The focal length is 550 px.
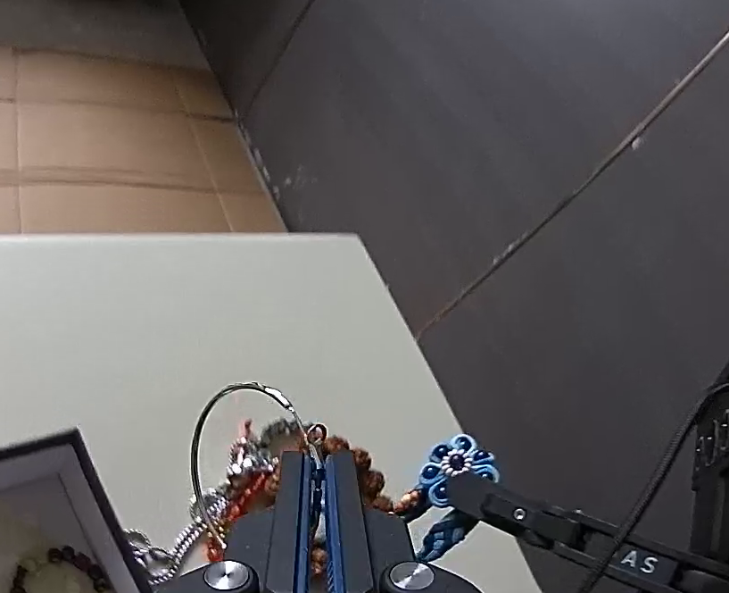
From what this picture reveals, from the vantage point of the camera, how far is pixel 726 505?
17.1 cm

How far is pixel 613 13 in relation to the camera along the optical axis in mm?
633

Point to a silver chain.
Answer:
(185,539)

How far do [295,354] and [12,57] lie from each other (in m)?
1.177

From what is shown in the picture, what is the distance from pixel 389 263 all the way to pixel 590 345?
39.3cm

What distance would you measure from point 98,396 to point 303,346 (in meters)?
0.155

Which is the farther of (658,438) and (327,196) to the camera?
(327,196)

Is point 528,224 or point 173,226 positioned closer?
point 528,224

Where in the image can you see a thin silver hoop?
(220, 419)

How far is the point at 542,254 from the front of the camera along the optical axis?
2.457 ft

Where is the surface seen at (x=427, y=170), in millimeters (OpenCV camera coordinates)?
(107, -209, 895)

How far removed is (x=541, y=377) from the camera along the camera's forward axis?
2.475 ft

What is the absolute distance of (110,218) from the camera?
3.034ft

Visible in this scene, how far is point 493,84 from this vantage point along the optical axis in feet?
2.592

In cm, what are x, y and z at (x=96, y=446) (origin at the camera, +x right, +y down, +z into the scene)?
(-14.3, 8.1, 26.3)

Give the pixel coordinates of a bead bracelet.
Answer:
(60, 584)

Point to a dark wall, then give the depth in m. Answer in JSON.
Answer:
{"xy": [577, 62], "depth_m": 0.685}

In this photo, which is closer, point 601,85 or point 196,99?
point 601,85

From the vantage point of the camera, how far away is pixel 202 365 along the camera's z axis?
0.336 metres

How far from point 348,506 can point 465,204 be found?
0.785 metres

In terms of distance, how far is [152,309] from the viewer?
0.337 meters
